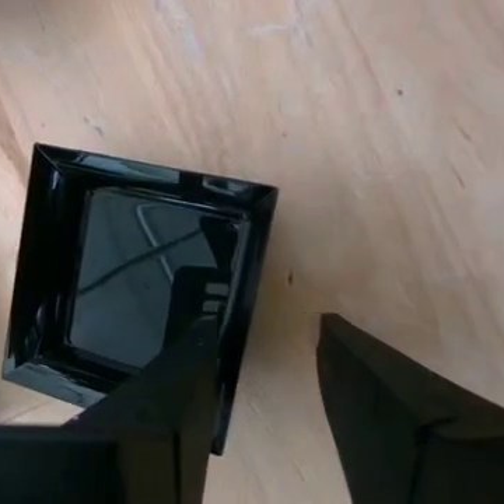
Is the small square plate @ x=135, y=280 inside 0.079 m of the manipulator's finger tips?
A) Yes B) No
A)
